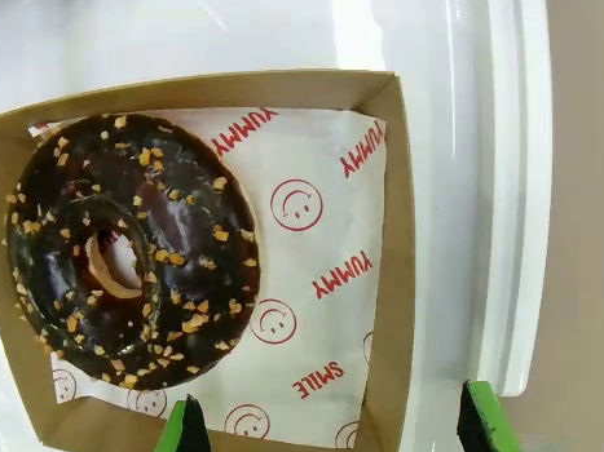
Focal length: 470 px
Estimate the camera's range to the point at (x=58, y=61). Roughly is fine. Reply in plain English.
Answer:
From the lens, the point at (x=58, y=61) is about 149mm away.
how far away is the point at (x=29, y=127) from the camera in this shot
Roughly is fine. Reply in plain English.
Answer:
The distance from the camera to the point at (x=29, y=127) is 139mm.
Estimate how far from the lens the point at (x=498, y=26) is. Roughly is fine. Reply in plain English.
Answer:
The point at (x=498, y=26) has a depth from the camera of 126mm.
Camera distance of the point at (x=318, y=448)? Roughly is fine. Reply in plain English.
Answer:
From the lens, the point at (x=318, y=448) is about 165mm away.
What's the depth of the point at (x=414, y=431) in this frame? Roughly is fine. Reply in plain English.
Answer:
As far as I can tell, the point at (x=414, y=431) is 177mm from the camera.
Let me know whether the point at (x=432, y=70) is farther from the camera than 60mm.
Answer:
yes
